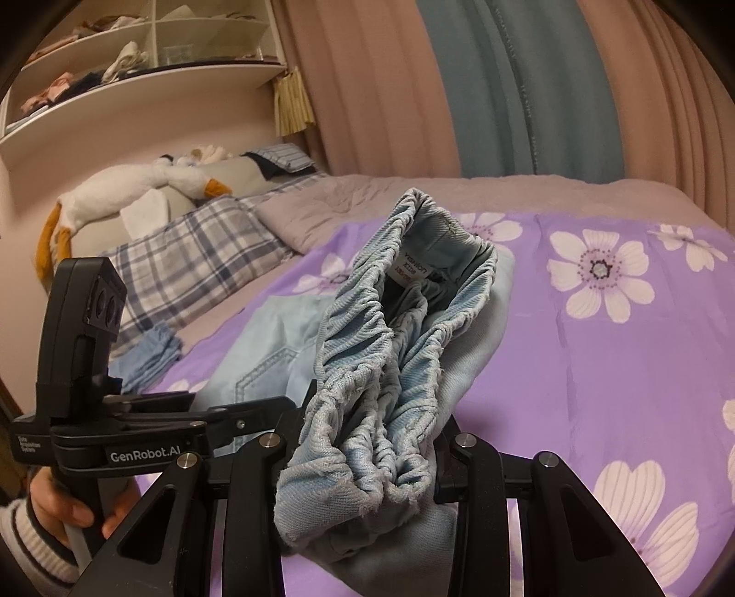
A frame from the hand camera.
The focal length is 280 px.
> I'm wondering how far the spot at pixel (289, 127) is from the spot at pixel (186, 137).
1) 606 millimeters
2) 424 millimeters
1) 606 millimeters
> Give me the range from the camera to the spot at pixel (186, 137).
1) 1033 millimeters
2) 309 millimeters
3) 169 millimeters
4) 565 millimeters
1) 1033 millimeters
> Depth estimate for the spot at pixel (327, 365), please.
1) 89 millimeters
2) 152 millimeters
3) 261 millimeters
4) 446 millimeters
1) 89 millimeters
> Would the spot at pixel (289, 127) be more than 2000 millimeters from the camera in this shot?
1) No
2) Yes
1) No
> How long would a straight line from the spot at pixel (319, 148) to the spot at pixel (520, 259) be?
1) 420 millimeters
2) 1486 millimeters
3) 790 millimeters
2) 1486 millimeters
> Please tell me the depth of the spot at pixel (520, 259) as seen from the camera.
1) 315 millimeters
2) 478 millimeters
2) 478 millimeters
